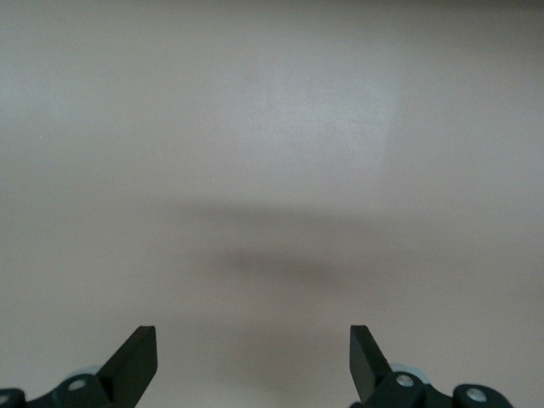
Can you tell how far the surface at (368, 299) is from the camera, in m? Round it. approx. 0.53 m
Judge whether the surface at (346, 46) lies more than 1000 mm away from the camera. no
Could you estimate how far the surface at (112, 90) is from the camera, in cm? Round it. approx. 50 cm
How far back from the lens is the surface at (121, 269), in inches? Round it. approx. 22 in
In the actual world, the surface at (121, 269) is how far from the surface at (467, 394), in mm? approx. 553 mm
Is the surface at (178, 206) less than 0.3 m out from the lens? no
